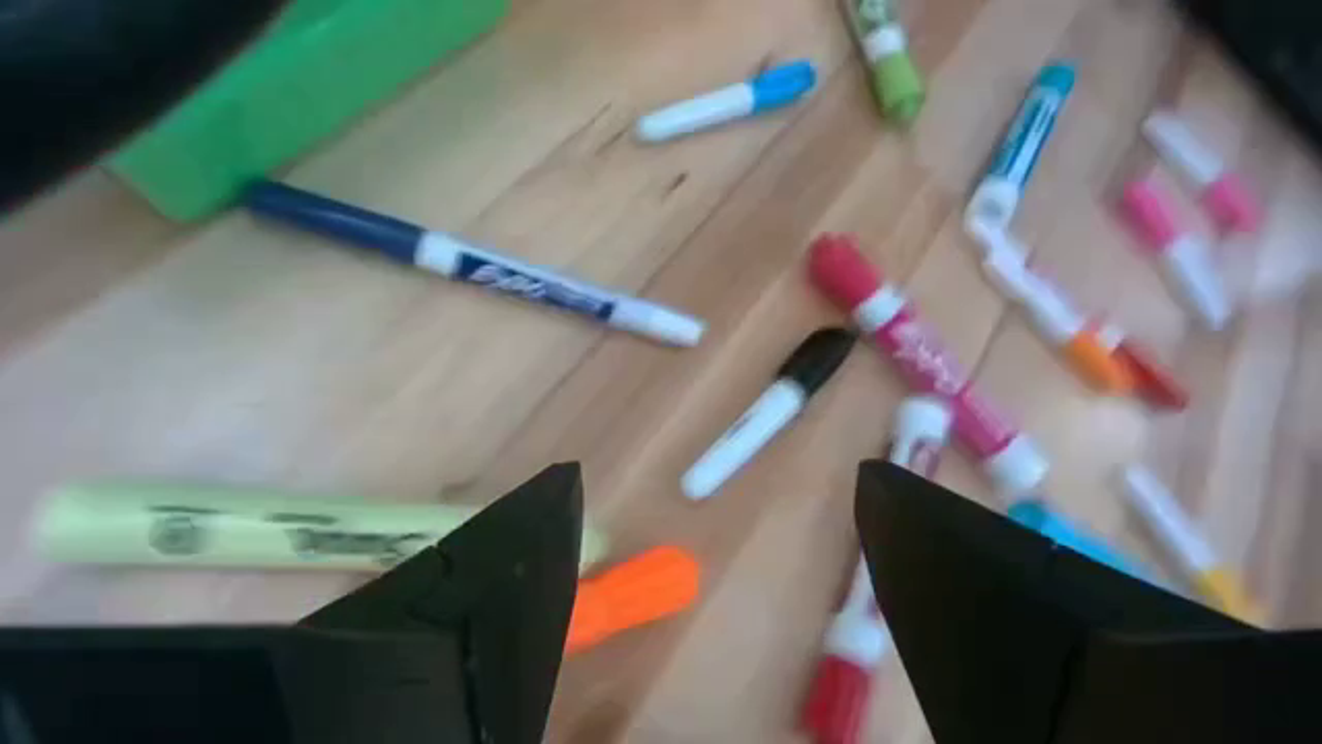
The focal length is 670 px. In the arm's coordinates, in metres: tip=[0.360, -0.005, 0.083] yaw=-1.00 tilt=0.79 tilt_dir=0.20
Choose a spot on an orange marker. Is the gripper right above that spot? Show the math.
Orange marker: at (633, 592)
Going straight down, the gripper lands at: (590, 559)
Offset right in the image ≈ 0.009 m
Offset up in the image ≈ -0.010 m
Image right, in the arm's axes = (cos(yaw), sin(yaw)) = (cos(-1.00), sin(-1.00)) = (0.540, -0.841)
Image up, in the arm's axes = (-sin(yaw), cos(yaw)) = (0.841, 0.540)
Move = offset right × image right + offset up × image up = 0.009 × (0.540, -0.841) + (-0.010) × (0.841, 0.540) = (-0.004, -0.013) m
Goal = tip + move = (0.360, -0.005) + (-0.004, -0.013) = (0.356, -0.018) m
Length of the move = √((-0.004)² + (-0.013)²) = 0.014 m
Lined up (within 0.02 m)? 0.014 < 0.02, so yes
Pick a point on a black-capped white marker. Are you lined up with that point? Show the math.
Black-capped white marker: at (765, 414)
Going straight down, the gripper lands at: (590, 559)
Offset right in the image ≈ 0.054 m
Offset up in the image ≈ 0.047 m
Image right, in the arm's axes = (cos(yaw), sin(yaw)) = (cos(-1.00), sin(-1.00)) = (0.540, -0.841)
Image up, in the arm's axes = (-sin(yaw), cos(yaw)) = (0.841, 0.540)
Move = offset right × image right + offset up × image up = 0.054 × (0.540, -0.841) + 0.047 × (0.841, 0.540) = (0.069, -0.020) m
Goal = tip + move = (0.360, -0.005) + (0.069, -0.020) = (0.429, -0.025) m
Length of the move = √(0.069² + (-0.020)²) = 0.072 m
Lined up (within 0.02 m)? 0.072 ≥ 0.02, so no
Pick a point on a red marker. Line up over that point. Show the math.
Red marker: at (922, 373)
Going straight down, the gripper lands at: (590, 559)
Offset right in the image ≈ 0.119 m
Offset up in the image ≈ 0.069 m
Image right, in the arm's axes = (cos(yaw), sin(yaw)) = (cos(-1.00), sin(-1.00)) = (0.540, -0.841)
Image up, in the arm's axes = (-sin(yaw), cos(yaw)) = (0.841, 0.540)
Move = offset right × image right + offset up × image up = 0.119 × (0.540, -0.841) + 0.069 × (0.841, 0.540) = (0.122, -0.063) m
Goal = tip + move = (0.360, -0.005) + (0.122, -0.063) = (0.482, -0.068) m
Length of the move = √(0.122² + (-0.063)²) = 0.137 m
Lined up to begin with (within 0.02 m)? 0.137 ≥ 0.02, so no
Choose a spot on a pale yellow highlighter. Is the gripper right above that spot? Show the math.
Pale yellow highlighter: at (246, 525)
Going straight down, the gripper lands at: (590, 559)
Offset right in the image ≈ -0.084 m
Offset up in the image ≈ 0.002 m
Image right, in the arm's axes = (cos(yaw), sin(yaw)) = (cos(-1.00), sin(-1.00)) = (0.540, -0.841)
Image up, in the arm's axes = (-sin(yaw), cos(yaw)) = (0.841, 0.540)
Move = offset right × image right + offset up × image up = -0.084 × (0.540, -0.841) + 0.002 × (0.841, 0.540) = (-0.044, 0.072) m
Goal = tip + move = (0.360, -0.005) + (-0.044, 0.072) = (0.316, 0.067) m
Length of the move = √((-0.044)² + 0.072²) = 0.084 m
Lined up (within 0.02 m)? 0.084 ≥ 0.02, so no
